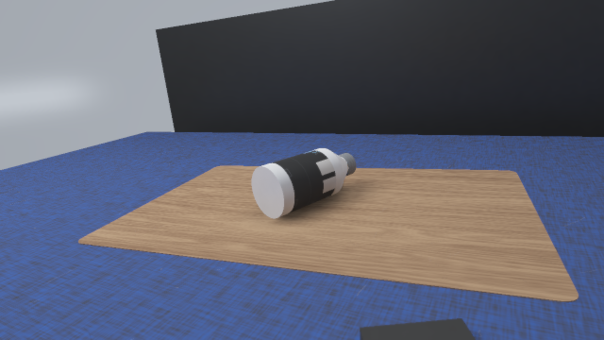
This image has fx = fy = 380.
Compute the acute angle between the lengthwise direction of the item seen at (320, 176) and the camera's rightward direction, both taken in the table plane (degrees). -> approx. 41 degrees
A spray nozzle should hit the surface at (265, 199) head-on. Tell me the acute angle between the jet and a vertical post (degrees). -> approx. 90 degrees
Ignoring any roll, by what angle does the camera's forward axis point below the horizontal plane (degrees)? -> approx. 17 degrees
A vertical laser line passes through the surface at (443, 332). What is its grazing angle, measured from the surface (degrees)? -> approx. 90 degrees
